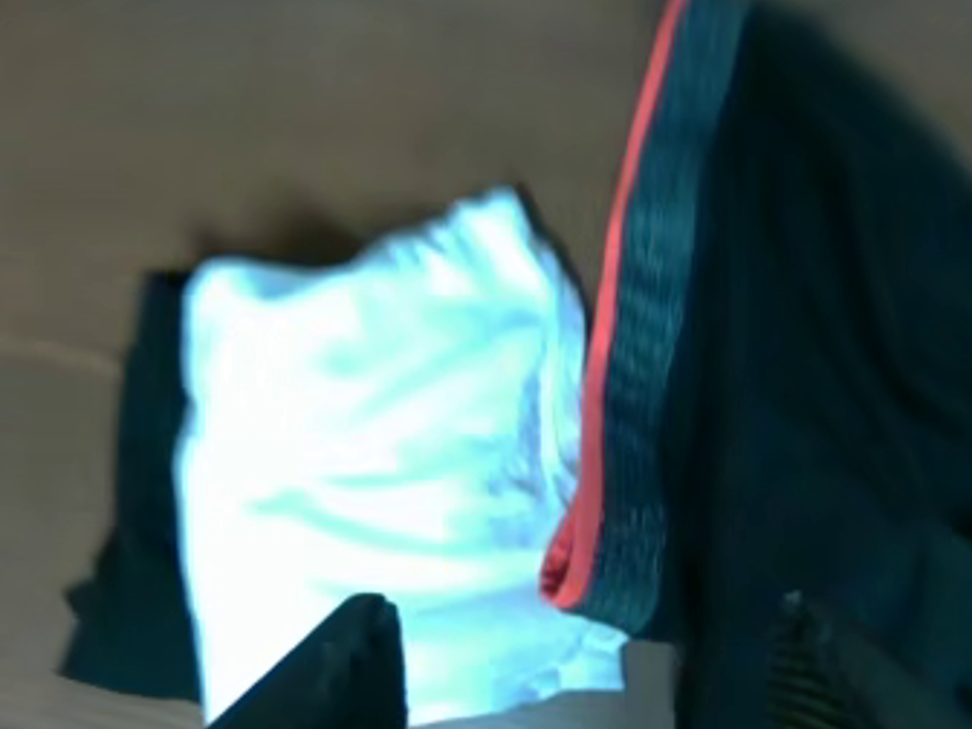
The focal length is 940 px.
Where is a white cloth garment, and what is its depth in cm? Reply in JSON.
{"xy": [380, 446], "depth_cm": 42.1}
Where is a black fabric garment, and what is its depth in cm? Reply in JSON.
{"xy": [134, 634], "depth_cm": 42.3}
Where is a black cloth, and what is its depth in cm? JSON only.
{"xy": [880, 403], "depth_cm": 47.0}
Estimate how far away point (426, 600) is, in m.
0.41
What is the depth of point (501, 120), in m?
0.53
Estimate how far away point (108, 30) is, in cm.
55.2
